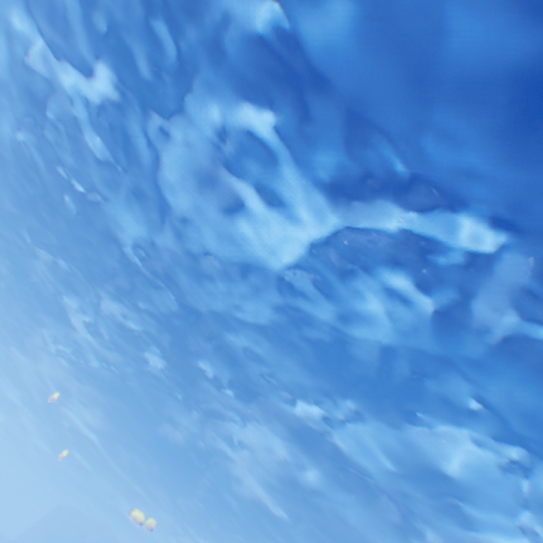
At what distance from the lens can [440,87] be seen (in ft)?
27.2

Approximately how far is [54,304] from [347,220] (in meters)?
17.1

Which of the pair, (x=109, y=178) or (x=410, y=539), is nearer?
(x=109, y=178)

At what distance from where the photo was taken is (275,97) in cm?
987

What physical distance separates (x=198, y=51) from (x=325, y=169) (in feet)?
12.4

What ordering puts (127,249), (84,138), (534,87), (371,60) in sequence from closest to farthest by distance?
1. (534,87)
2. (371,60)
3. (84,138)
4. (127,249)

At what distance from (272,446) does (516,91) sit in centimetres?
1519

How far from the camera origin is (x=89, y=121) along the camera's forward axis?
1324 centimetres

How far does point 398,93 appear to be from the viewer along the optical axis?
8661 millimetres

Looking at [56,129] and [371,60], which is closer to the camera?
[371,60]

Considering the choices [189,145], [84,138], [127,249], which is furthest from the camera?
[127,249]

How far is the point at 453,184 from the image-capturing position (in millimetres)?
9219

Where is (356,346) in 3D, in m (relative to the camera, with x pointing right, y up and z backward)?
(2.17, -1.93, -13.20)

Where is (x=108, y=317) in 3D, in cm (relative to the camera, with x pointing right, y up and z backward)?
(-711, -195, -2011)

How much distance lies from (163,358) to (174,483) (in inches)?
489

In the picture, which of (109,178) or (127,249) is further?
(127,249)

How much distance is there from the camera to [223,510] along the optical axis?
2631cm

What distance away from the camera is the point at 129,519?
40.2 meters

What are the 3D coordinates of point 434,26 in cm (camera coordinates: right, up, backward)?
(255, 394, -776)

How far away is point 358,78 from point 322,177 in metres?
2.29

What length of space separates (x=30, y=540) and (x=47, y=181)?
3555 cm

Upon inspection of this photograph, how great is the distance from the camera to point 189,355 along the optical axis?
18.3m

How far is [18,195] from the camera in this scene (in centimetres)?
1795
